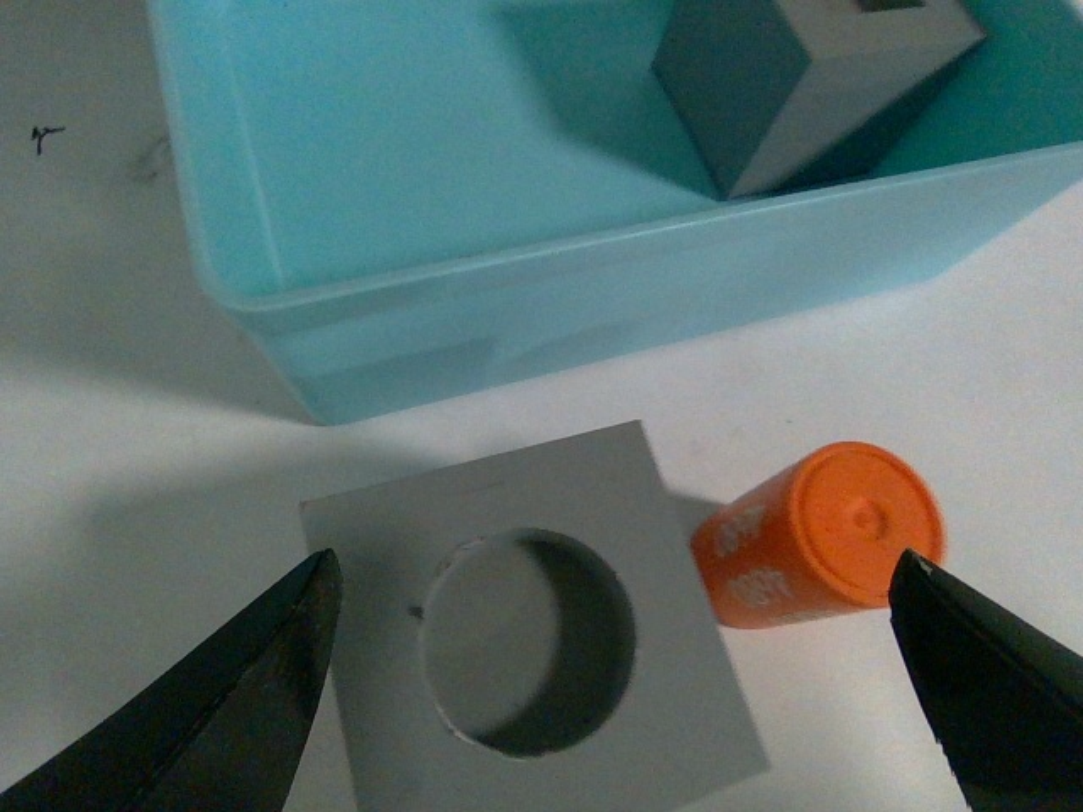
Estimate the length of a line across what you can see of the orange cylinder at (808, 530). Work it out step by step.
Actual size ≈ 4.1 cm
Edge pixels: (775, 475), (857, 610)
Size in the image = sqrt((857 - 775)^2 + (610 - 475)^2) = 158 px
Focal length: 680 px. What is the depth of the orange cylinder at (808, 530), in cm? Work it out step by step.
Depth = focal length * actual size / size in the image = 680 * 4.1 / 158 = 17.6 cm
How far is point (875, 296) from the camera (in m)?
0.314
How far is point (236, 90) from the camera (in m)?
0.300
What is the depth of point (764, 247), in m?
0.212
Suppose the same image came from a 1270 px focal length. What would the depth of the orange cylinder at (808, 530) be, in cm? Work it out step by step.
Depth = focal length * actual size / size in the image = 1270 * 4.1 / 158 = 33.0 cm
